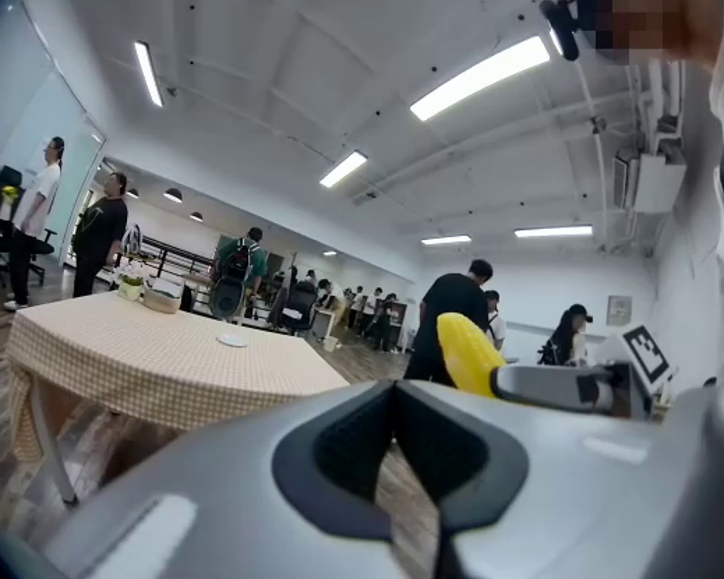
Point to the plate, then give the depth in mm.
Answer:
(232, 341), 927 mm

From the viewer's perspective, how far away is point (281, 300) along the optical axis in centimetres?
382.6

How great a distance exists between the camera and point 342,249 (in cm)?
484.7

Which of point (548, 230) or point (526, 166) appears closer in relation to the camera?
point (526, 166)

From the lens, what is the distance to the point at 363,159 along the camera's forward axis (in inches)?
93.33

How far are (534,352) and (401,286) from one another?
374.5 cm

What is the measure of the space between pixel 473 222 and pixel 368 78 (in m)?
3.383

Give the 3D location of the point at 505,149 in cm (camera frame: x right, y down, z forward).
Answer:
(193.1, -190.8, 212.3)

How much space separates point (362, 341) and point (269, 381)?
5.269m

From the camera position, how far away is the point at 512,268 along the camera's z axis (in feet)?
13.192

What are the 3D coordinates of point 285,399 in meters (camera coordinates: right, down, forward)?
(-0.256, 0.362, 0.645)

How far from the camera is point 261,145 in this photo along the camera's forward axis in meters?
3.586

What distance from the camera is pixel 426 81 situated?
1.709 meters

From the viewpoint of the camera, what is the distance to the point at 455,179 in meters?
3.072

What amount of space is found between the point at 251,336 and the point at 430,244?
18.216ft

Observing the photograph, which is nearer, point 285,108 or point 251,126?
point 285,108

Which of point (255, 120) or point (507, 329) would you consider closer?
point (255, 120)

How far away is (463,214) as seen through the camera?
12.785 ft

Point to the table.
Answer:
(145, 366)
